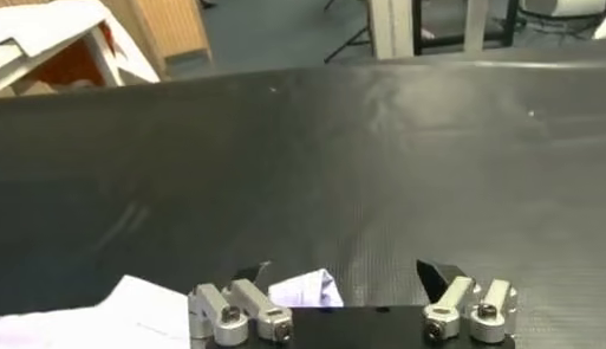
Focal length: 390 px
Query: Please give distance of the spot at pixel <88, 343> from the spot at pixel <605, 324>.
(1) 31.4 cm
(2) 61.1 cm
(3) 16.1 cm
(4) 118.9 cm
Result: 1
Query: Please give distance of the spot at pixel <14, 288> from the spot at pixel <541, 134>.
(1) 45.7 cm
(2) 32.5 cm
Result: 1
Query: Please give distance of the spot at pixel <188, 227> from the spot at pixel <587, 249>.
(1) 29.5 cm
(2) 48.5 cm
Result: 1
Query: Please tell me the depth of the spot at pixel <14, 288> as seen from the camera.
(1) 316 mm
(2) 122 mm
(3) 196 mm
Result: 1
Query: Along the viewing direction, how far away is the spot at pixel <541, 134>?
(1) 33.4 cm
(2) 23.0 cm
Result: 1
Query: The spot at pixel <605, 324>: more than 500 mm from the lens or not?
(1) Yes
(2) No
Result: 2
